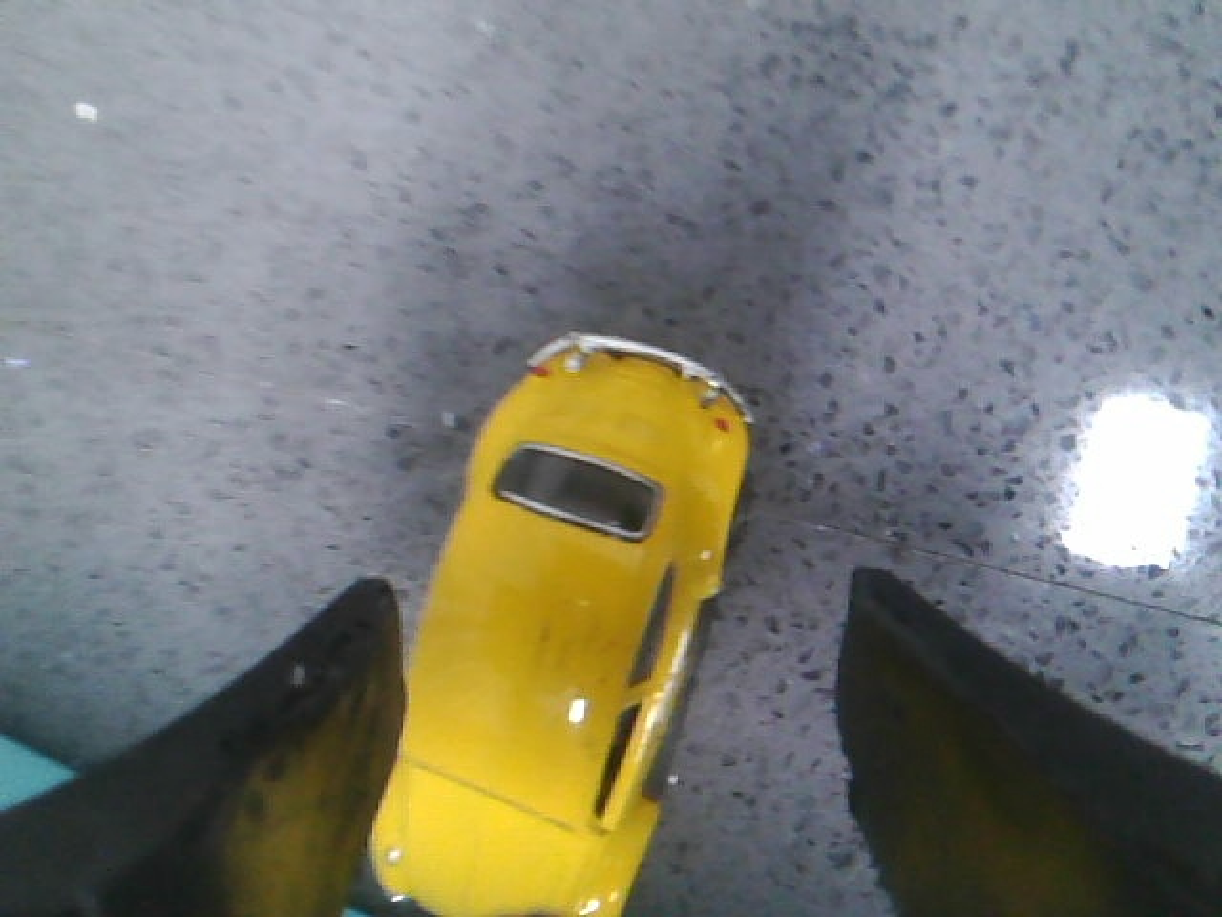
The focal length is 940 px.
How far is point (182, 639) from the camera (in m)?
0.205
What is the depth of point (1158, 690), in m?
0.154
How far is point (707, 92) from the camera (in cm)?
17.2
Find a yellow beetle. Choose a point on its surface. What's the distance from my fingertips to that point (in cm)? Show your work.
Where the fingertips would meet: pixel (609, 688), depth ≈ 11.6 cm
Yellow beetle: pixel (548, 663), depth ≈ 13.9 cm
Forward = object depth − fingertip depth = 13.9 − 11.6 = 2.3 cm
Right of the fingertips ≈ -0.9 cm
Down from the fingertips ≈ 0.3 cm
Distance = √(forward² + right² + down²) = √(2.3² + (-0.9)² + 0.3²) = 2.5 cm
